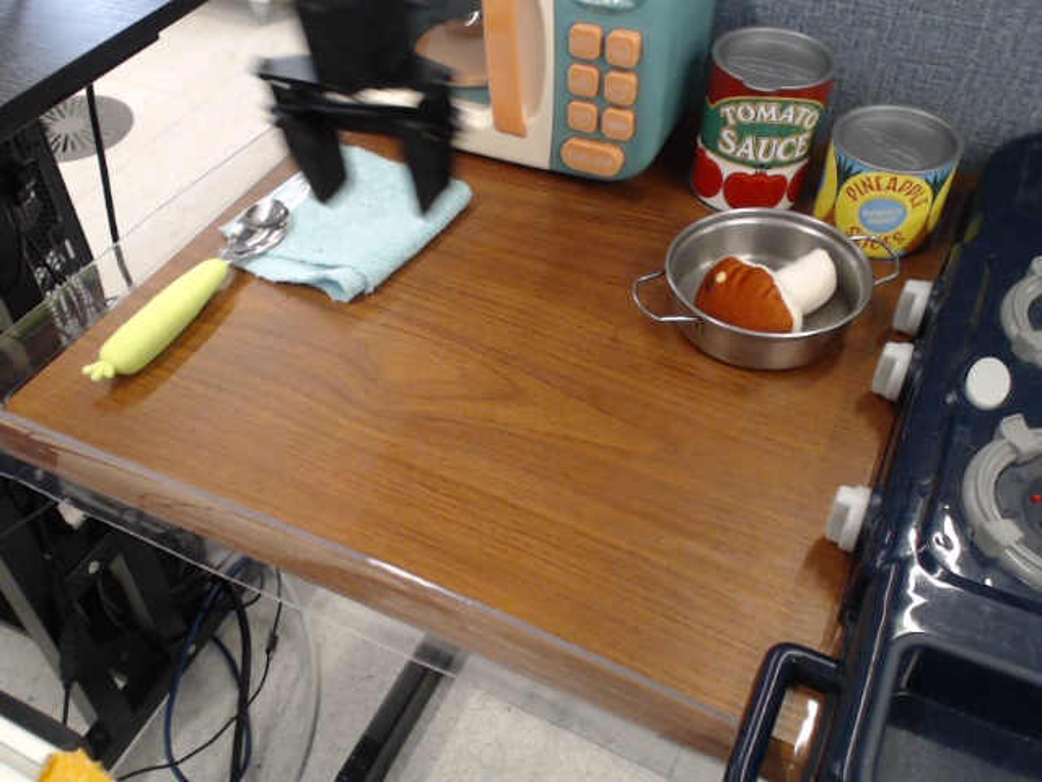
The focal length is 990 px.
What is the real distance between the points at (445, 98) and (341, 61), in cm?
4.7
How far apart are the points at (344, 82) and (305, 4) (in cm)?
3.5
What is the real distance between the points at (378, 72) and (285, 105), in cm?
5.1
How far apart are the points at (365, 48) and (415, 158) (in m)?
0.05
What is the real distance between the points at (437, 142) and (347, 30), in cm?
5.9
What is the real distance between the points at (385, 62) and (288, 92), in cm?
5.1
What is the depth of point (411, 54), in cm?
43.8
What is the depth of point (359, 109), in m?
0.45
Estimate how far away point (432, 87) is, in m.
0.42
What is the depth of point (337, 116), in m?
0.45
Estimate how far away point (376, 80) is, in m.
0.43
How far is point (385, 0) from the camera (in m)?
0.42
